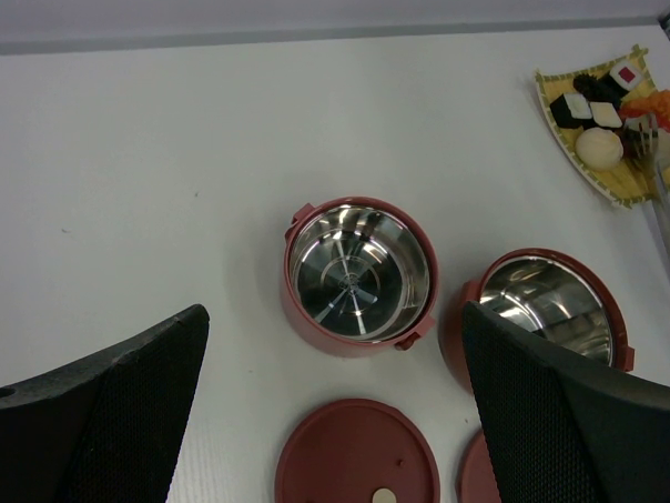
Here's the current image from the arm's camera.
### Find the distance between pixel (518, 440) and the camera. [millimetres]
Approximately 101 mm

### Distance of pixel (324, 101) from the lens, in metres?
Approximately 0.537 m

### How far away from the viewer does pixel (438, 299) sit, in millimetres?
Approximately 465 mm

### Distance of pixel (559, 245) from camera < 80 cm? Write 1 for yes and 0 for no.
1

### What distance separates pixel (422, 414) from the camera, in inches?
Approximately 16.4 in

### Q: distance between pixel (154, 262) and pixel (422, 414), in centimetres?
Approximately 30.0 cm

